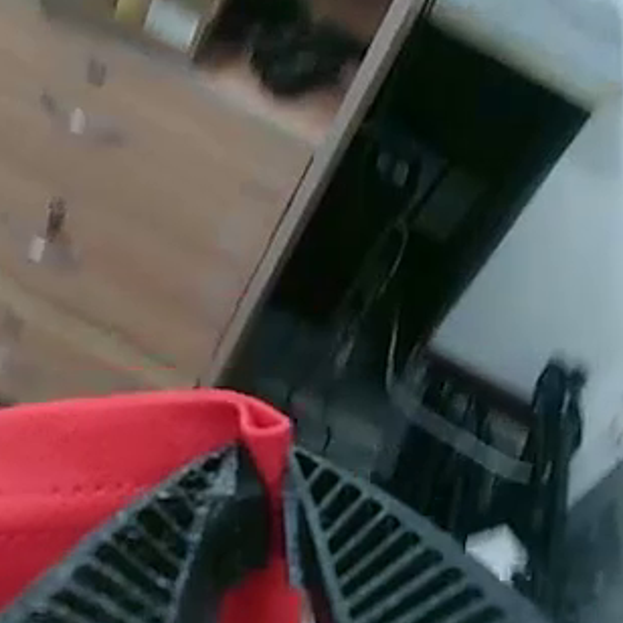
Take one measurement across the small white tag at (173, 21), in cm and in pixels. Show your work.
Real size ~ 4.9 cm
Edge pixels: (149, 11), (195, 31)
Apparent size = sqrt((195 - 149)**2 + (31 - 11)**2) = 50 px
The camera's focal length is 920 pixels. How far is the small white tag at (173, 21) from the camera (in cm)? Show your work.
Depth = focal length * real size / apparent size = 920 * 4.9 / 50 = 90.2 cm
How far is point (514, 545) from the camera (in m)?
1.248
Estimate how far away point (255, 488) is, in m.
0.123
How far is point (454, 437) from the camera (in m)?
1.434
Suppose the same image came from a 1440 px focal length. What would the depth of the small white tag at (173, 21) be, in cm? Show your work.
Depth = focal length * real size / apparent size = 1440 * 4.9 / 50 = 141.1 cm
